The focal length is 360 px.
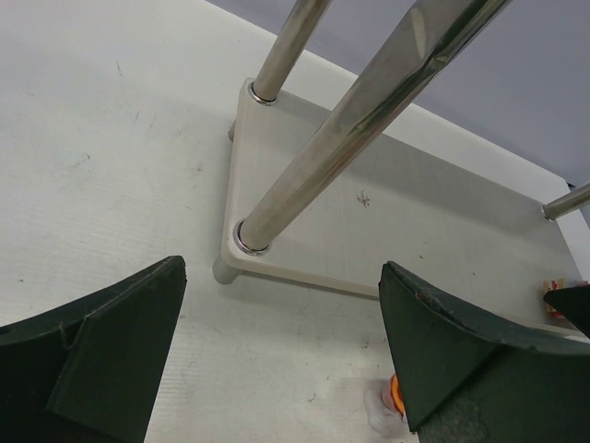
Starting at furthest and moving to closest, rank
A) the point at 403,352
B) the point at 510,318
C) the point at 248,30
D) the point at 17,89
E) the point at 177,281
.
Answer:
1. the point at 248,30
2. the point at 510,318
3. the point at 17,89
4. the point at 177,281
5. the point at 403,352

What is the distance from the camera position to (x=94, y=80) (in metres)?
0.342

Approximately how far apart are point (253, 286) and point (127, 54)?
10.87 inches

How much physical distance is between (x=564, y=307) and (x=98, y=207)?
1.525 feet

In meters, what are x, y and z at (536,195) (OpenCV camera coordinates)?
(0.471, -0.059, 0.693)

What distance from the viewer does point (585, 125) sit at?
0.688m

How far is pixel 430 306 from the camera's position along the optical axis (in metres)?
0.094

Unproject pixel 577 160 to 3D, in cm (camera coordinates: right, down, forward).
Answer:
(61.3, -14.1, 77.1)

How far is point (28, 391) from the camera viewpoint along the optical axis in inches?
2.47

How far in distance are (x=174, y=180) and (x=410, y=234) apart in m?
0.231

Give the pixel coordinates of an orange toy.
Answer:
(395, 395)

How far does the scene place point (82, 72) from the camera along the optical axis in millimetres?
340

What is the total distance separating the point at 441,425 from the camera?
0.282ft

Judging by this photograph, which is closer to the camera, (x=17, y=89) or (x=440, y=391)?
(x=440, y=391)

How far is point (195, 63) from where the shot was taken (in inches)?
16.47

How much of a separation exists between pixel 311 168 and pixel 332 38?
42.6 cm

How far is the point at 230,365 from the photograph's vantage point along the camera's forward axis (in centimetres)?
28.1

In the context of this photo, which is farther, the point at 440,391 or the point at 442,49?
the point at 442,49
